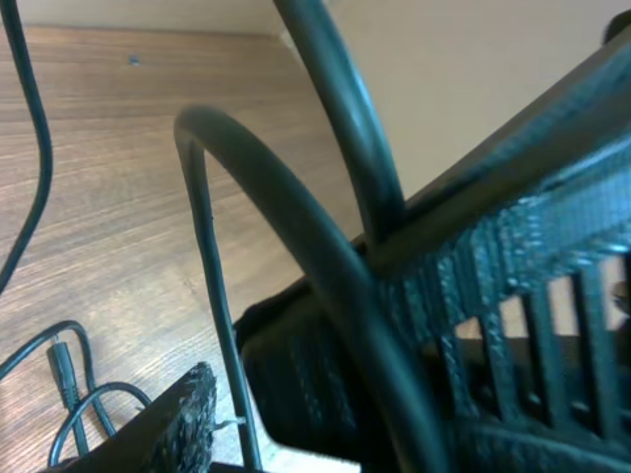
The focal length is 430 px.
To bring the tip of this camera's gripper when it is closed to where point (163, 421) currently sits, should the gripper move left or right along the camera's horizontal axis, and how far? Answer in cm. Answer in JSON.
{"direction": "left", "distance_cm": 2.1}

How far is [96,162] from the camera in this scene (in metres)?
0.39

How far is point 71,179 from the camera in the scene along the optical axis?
0.37 m

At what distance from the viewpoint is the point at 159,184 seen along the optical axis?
429mm

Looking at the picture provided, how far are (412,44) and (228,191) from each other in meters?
0.40

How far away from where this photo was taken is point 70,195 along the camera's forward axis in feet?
1.18

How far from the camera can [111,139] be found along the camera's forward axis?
41.7 cm

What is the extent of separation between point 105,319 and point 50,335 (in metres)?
0.04

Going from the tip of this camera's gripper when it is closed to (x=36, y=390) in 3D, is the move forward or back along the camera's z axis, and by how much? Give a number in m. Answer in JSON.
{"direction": "forward", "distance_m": 0.182}

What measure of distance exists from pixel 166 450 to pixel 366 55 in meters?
0.74

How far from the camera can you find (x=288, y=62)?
74.3 centimetres

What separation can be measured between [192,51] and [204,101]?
91mm

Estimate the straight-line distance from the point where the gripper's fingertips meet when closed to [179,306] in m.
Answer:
0.31

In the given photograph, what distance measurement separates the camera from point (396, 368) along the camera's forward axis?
4.4 cm

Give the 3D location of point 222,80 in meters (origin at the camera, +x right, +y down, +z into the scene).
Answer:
(-0.129, -0.216, 0.589)

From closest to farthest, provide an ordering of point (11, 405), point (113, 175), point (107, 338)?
1. point (11, 405)
2. point (107, 338)
3. point (113, 175)

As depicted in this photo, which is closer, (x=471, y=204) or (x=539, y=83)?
(x=471, y=204)

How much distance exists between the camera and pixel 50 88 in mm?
399

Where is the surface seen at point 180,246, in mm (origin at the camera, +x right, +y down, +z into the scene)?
(-130, 9, 408)

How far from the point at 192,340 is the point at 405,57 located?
21.83 inches

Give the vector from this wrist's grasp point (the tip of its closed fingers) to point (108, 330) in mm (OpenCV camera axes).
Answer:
(-158, 39, 231)

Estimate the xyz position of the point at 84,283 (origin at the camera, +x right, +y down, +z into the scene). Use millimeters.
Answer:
(-183, 37, 332)

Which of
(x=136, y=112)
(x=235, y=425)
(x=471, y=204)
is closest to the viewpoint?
(x=471, y=204)

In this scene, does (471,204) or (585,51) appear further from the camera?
(585,51)

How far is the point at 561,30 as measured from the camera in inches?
22.57

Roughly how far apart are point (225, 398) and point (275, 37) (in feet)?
2.09
